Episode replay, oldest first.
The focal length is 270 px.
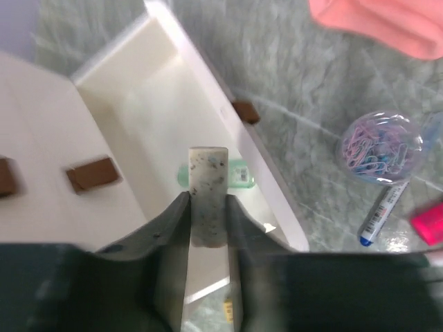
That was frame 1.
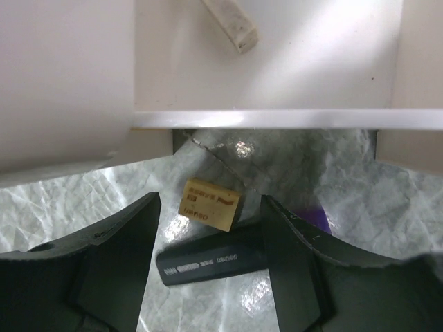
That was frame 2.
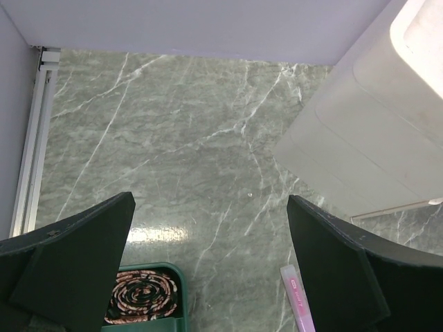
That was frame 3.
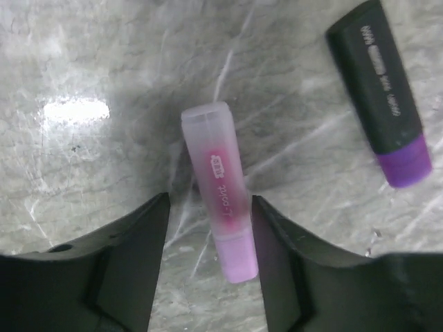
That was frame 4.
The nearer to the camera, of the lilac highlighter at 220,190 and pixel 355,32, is pixel 355,32.
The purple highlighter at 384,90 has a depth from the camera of 12.5 centimetres.
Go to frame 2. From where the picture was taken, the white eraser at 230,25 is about 12.4 centimetres away.
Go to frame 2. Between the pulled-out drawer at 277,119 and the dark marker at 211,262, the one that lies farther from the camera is the dark marker.
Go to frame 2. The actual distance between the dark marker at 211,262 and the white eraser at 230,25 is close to 12.6 centimetres.
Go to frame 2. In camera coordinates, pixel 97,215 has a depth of 18.6 centimetres.
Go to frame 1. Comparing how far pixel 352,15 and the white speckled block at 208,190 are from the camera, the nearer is the white speckled block at 208,190.
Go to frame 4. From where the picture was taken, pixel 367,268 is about 3.9 centimetres away.
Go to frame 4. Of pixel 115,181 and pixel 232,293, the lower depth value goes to pixel 115,181.
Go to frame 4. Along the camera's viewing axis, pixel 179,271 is 18.8 centimetres out.
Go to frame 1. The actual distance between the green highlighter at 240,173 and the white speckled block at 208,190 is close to 15.7 centimetres.
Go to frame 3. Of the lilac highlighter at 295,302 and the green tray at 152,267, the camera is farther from the lilac highlighter.
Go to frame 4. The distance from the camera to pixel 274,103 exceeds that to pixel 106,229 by 4.2 centimetres.
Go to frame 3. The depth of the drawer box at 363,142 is 31.5 centimetres.
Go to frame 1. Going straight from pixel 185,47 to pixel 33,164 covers 14.9 centimetres.
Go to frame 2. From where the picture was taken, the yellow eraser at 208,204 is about 15.5 centimetres away.
